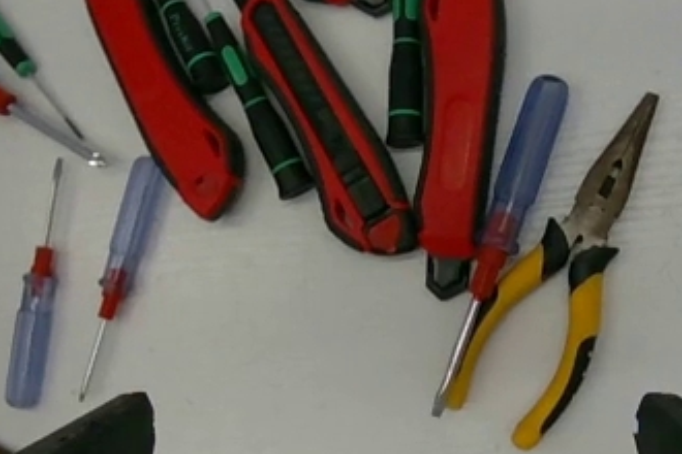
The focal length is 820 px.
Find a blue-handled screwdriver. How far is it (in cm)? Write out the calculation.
Position in the image: (29, 345)
Edge pixels: (21, 408), (57, 159)
Size in the image = √((57 − 21)² + (408 − 159)²) = 252 px
Real size ≈ 13.0 cm
Distance from the camera = focal length × real size ÷ size in the image = 820 × 13.0 ÷ 252 = 42.3 cm
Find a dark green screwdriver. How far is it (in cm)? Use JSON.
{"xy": [187, 36], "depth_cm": 39.5}
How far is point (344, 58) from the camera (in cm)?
39.3
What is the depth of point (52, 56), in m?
0.428
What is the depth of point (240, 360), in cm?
39.8
